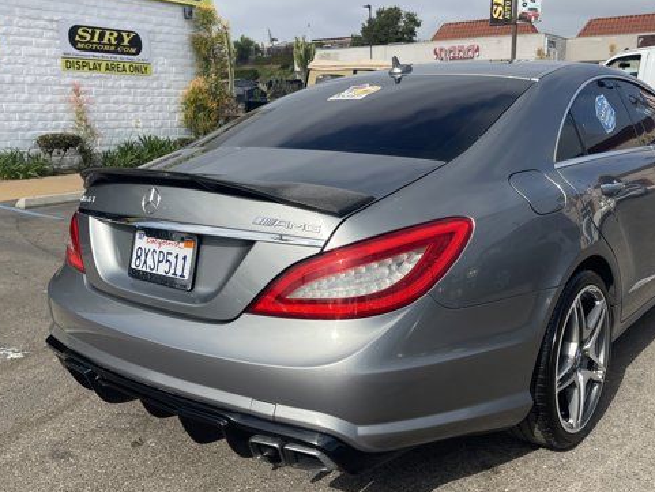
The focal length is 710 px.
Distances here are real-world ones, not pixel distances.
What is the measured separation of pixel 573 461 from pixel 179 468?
156cm

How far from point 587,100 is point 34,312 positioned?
3.74 m

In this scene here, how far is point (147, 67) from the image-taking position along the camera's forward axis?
1298 cm

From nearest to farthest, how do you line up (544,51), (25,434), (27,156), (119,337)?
(119,337) → (25,434) → (27,156) → (544,51)

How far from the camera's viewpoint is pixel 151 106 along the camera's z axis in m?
13.2

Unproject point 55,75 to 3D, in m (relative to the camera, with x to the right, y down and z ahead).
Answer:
(-4.36, -2.73, 11.59)

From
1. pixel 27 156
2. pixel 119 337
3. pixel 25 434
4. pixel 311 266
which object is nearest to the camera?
pixel 311 266

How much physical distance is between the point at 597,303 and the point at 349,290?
54.5 inches

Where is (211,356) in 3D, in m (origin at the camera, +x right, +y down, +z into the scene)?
(-0.36, 0.35, 2.23)

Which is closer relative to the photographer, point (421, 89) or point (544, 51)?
point (421, 89)

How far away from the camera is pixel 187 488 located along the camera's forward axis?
105 inches

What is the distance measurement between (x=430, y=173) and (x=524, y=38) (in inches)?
1553

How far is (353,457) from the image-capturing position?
213cm

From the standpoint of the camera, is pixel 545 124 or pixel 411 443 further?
pixel 545 124

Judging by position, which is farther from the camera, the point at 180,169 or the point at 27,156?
the point at 27,156

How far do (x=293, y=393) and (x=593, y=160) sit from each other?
1.80 meters

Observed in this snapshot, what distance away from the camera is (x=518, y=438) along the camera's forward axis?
283cm

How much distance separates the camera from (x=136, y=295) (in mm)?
2526

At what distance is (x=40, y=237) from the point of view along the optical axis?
712cm

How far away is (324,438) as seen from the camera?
2099mm

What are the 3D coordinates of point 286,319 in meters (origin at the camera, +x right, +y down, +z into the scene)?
(-0.12, 0.22, 2.14)

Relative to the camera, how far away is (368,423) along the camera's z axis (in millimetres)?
2109

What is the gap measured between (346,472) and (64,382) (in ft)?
6.91
